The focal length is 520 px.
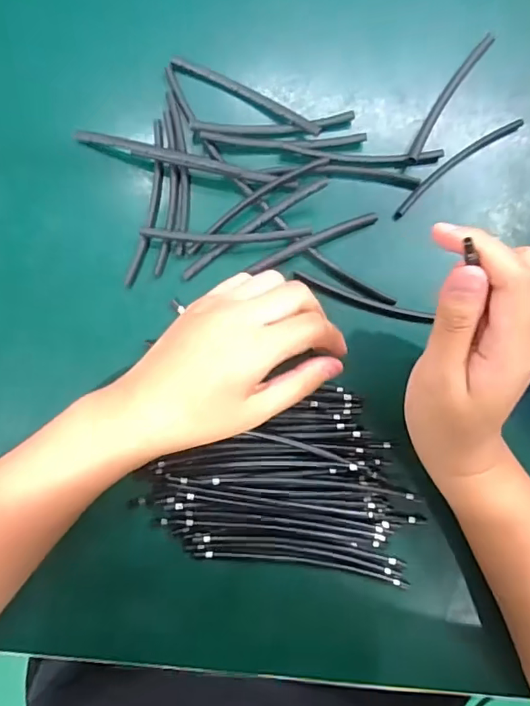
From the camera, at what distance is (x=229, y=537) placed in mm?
335

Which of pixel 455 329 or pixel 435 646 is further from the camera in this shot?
pixel 435 646

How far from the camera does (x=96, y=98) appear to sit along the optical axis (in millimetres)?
370

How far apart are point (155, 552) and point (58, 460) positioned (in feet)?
0.346

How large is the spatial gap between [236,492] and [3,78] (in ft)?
1.096

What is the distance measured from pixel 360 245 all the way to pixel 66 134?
0.216 metres

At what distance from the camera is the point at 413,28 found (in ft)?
1.275

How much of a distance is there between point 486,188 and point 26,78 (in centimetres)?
34.1

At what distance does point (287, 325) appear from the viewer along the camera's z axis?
29.2cm

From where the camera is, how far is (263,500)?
1.100 ft

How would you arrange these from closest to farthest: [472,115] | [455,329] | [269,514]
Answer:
1. [455,329]
2. [269,514]
3. [472,115]

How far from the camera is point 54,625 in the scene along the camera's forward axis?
1.052 ft

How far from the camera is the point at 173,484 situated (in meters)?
0.324

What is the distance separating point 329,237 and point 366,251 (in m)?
0.028

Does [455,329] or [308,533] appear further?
[308,533]

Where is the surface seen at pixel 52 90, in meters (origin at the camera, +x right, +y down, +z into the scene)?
(-0.153, -0.188, 0.370)

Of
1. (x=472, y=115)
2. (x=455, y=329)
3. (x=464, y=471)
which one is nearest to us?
(x=455, y=329)

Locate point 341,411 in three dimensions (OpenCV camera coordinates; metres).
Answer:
(0.051, 0.039, 0.342)

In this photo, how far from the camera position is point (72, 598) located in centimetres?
32.7

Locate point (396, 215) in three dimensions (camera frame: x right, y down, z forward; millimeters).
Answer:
(92, -96, 361)

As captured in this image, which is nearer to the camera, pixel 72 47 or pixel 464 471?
pixel 464 471

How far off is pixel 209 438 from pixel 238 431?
18 mm

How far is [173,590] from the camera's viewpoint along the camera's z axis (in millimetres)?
339
